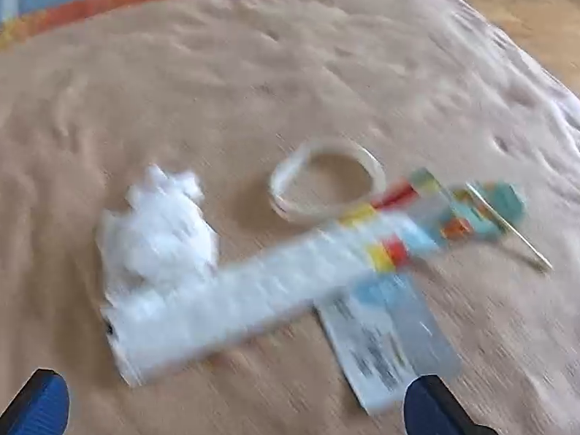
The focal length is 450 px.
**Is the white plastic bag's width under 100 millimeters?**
Yes.

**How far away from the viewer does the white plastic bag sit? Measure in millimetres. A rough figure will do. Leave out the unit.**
212

